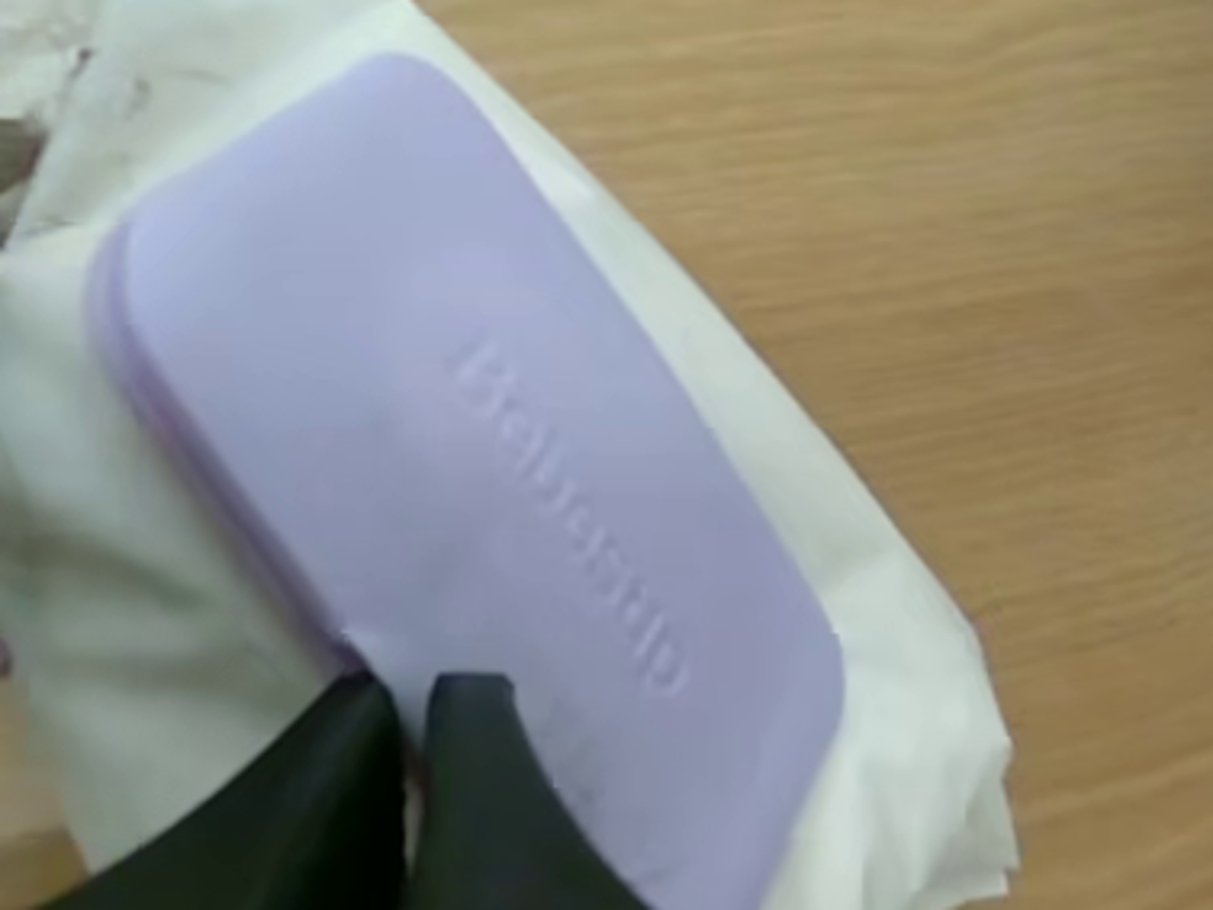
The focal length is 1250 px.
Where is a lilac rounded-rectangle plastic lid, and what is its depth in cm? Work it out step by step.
Pixel: (394, 374)
Edges: (226, 149), (769, 880)
Size in pixels = sqrt((769 - 226)^2 + (880 - 149)^2) = 911 px
Actual size: about 10.2 cm
Distance = focal length * actual size / size in pixels = 1250 * 10.2 / 911 = 14.0 cm
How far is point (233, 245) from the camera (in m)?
0.124
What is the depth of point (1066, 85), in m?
0.295
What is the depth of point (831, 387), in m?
0.259
